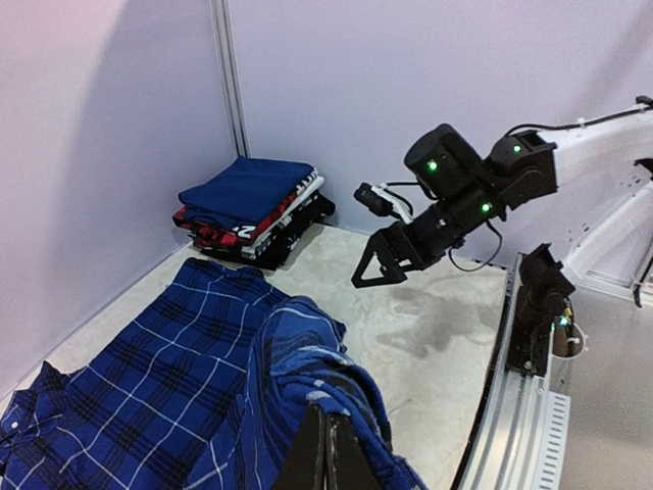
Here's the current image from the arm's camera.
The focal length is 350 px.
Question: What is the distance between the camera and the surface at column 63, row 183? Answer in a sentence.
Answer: The surface at column 63, row 183 appears at a camera distance of 0.518 m.

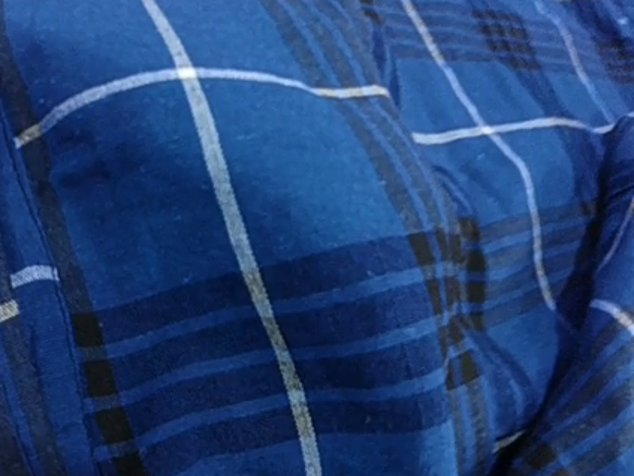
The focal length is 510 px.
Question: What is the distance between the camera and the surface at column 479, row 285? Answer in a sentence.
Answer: The surface at column 479, row 285 appears at a camera distance of 0.147 m.

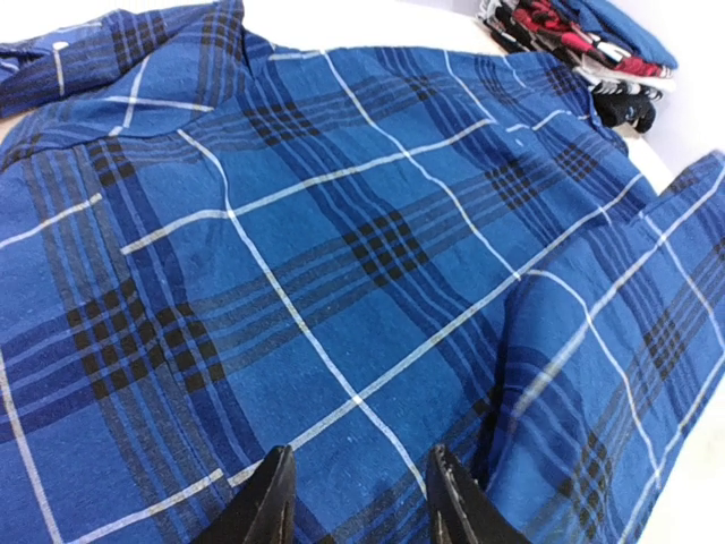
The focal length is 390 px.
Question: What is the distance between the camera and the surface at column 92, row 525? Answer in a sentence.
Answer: The surface at column 92, row 525 appears at a camera distance of 0.087 m.

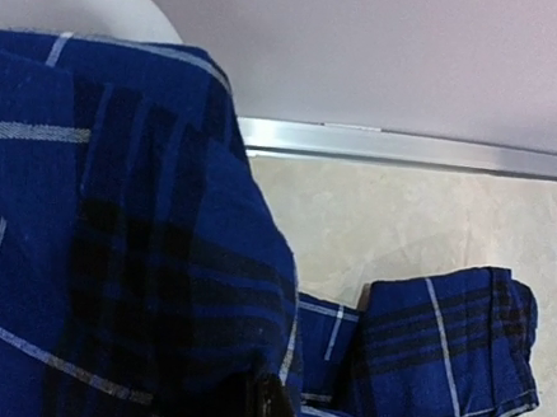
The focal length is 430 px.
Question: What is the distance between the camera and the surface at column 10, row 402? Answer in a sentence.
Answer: The surface at column 10, row 402 appears at a camera distance of 0.096 m.

